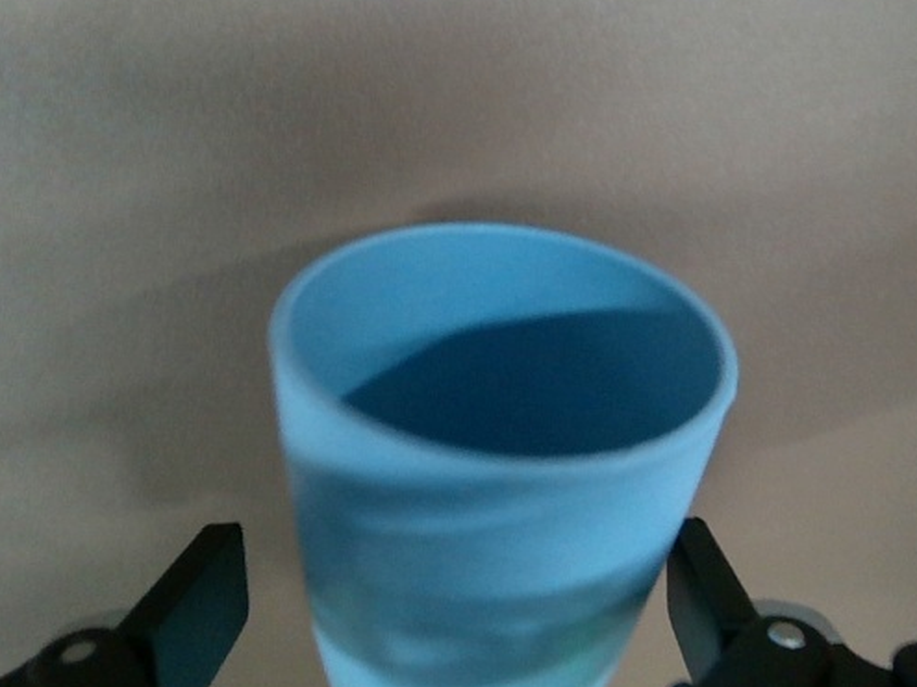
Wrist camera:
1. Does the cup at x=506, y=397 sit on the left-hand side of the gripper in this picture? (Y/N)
N
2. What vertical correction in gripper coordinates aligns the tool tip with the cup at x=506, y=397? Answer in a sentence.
The gripper's vertical error to the cup at x=506, y=397, expressed in its own frame, is 3.0cm up.
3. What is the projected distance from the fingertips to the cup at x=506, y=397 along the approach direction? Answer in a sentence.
Along the gripper's pointing direction, the cup at x=506, y=397 lies ahead of the fingertips by 0.6cm.
